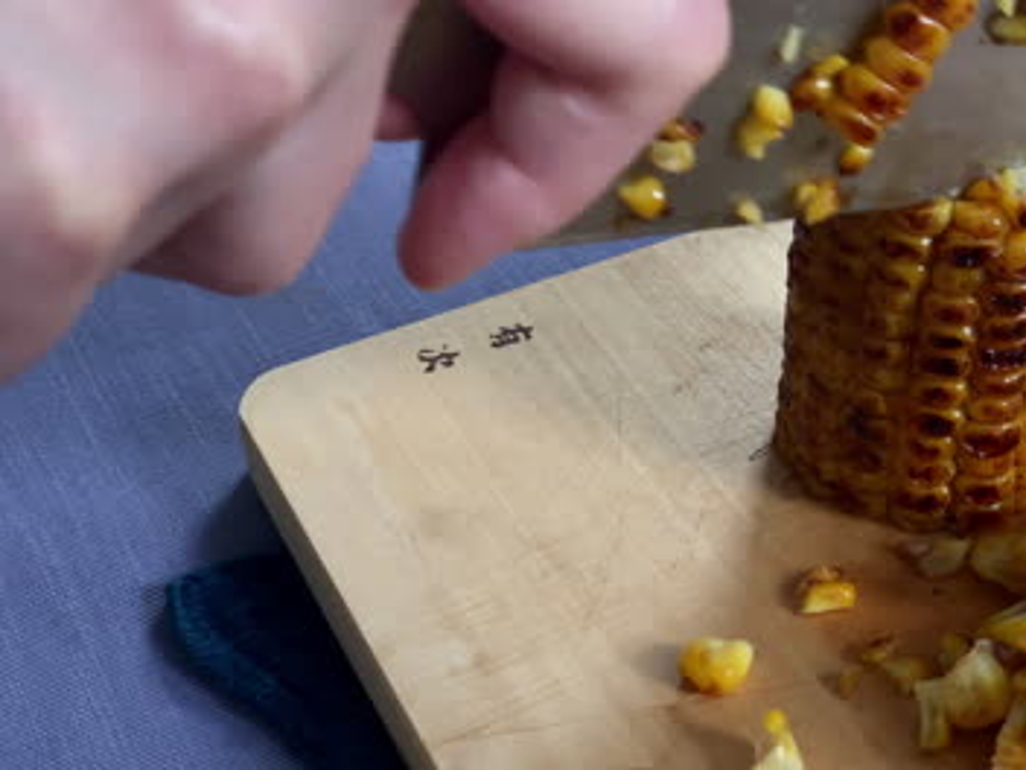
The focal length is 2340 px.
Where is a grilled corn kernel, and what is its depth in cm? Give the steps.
Position in the image: (966, 692)
Edge pixels: (922, 716), (1007, 672)
Size in the image = √((1007 - 922)² + (716 - 672)²) = 96 px
Physical size ≈ 1.5 cm
Depth = focal length · physical size / size in the image = 2340 · 1.5 / 96 = 36.6 cm
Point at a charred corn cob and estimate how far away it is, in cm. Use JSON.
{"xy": [937, 348], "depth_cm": 37.2}
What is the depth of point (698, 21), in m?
0.25
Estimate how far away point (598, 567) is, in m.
0.39
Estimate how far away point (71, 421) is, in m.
0.45
